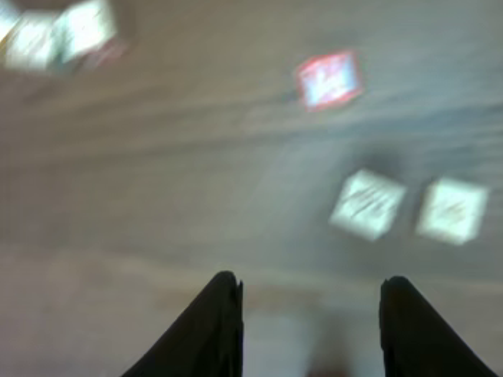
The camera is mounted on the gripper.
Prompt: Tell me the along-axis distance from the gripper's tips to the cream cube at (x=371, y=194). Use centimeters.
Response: 16.4 centimeters or so.

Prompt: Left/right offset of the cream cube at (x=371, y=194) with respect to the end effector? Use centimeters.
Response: 2.7 centimeters to the right or so.

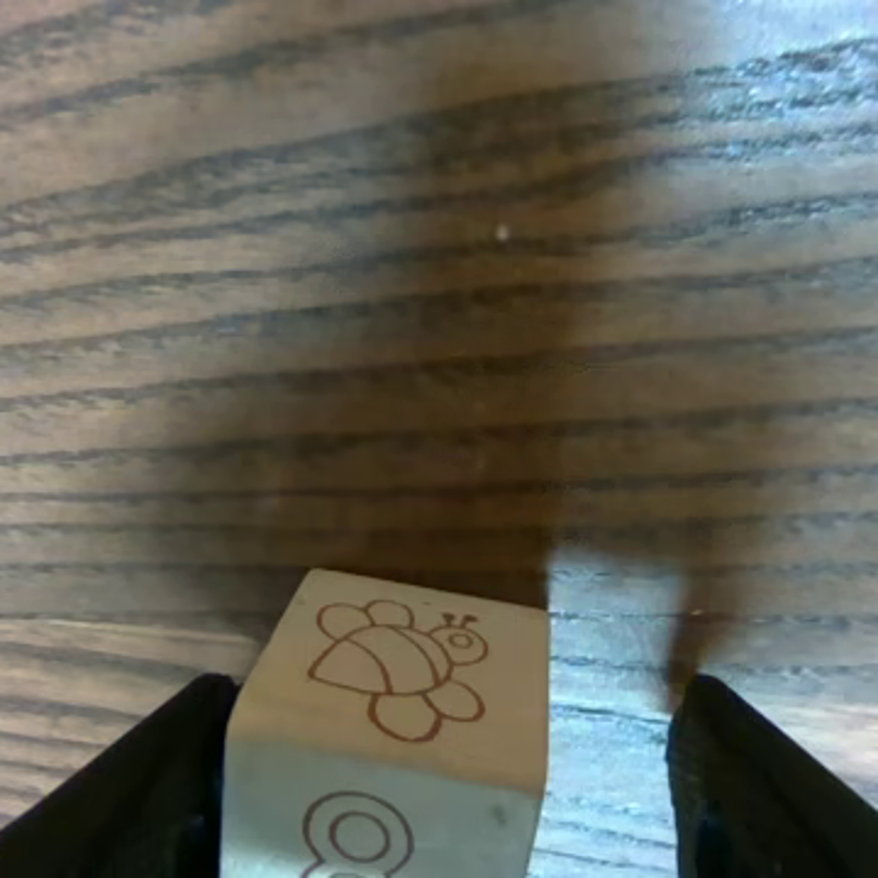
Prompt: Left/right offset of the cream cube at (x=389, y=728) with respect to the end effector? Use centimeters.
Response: 0.4 centimeters to the left or so.

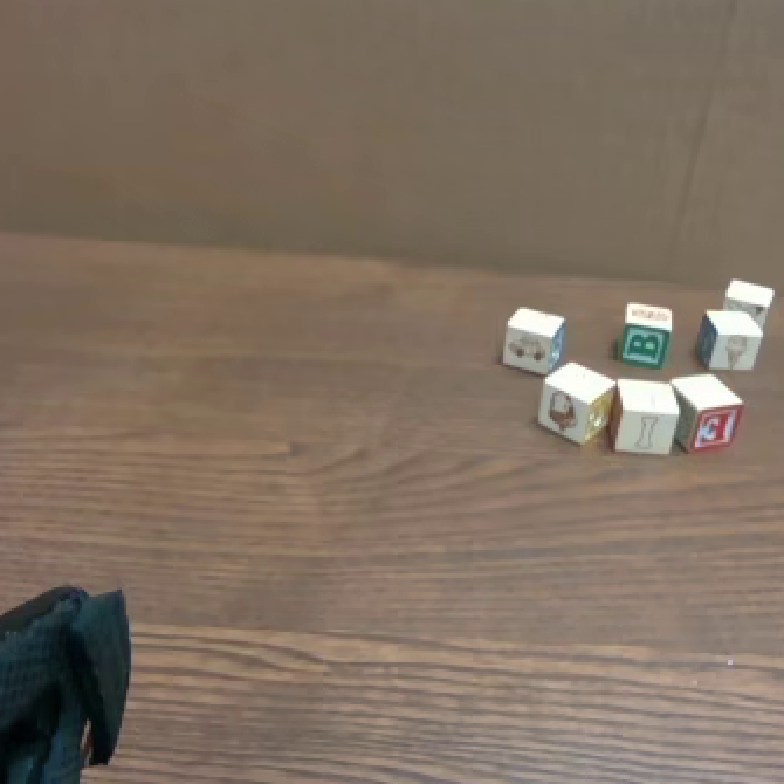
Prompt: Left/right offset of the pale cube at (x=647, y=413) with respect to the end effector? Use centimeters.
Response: 8.9 centimeters to the right or so.

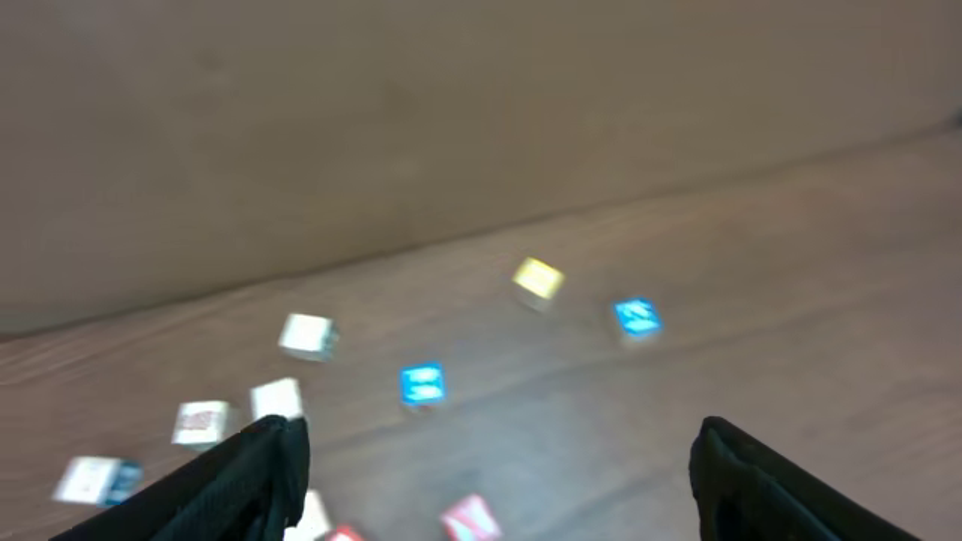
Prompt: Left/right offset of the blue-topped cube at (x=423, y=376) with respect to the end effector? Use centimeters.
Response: 4.8 centimeters to the left or so.

